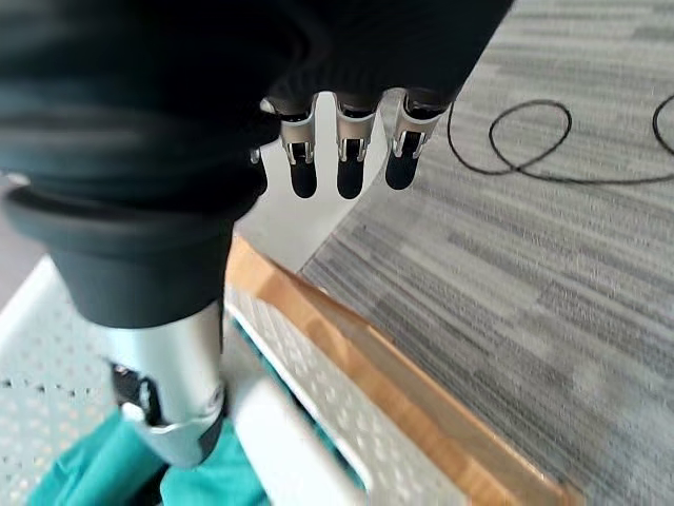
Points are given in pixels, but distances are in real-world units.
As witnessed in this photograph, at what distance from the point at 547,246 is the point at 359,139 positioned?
524 mm

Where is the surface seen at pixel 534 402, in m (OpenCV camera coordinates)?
(0.301, 0.188, 0.471)

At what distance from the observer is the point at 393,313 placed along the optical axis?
63.5cm

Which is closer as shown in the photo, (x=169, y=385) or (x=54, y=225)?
(x=54, y=225)

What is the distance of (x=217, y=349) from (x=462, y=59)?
0.317 ft

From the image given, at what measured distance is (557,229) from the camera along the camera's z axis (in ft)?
1.81

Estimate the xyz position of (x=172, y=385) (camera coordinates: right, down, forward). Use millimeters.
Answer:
(-38, 29, 84)

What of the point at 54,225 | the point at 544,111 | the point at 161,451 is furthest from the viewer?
the point at 544,111

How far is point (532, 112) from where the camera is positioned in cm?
66.5

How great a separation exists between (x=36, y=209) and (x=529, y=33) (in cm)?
100.5

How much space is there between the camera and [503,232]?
0.59 m

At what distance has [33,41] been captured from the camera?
1.62 inches

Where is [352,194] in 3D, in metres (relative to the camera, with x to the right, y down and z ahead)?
(0.018, -0.042, 0.188)

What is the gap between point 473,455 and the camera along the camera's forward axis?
18.5 centimetres

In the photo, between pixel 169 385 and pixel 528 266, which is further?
pixel 528 266

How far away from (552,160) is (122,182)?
2.411 ft

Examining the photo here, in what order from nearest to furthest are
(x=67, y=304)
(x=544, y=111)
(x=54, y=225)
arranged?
1. (x=54, y=225)
2. (x=67, y=304)
3. (x=544, y=111)

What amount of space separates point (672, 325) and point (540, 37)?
0.65 meters

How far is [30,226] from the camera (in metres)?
0.06

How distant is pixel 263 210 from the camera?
686 mm

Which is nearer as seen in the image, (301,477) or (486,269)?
(301,477)

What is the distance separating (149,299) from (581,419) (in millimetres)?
565

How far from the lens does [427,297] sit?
0.61 metres
